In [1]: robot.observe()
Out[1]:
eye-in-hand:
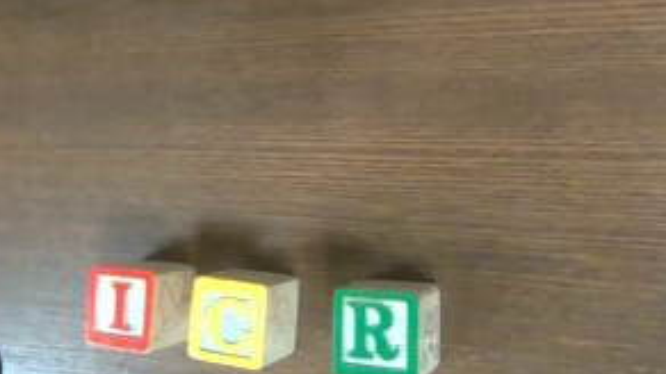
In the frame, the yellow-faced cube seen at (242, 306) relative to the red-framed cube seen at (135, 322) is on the right.
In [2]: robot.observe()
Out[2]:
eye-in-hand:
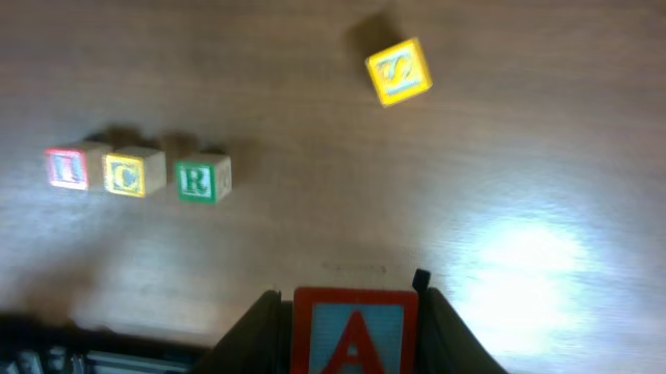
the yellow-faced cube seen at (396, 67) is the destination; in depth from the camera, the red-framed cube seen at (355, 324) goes farther
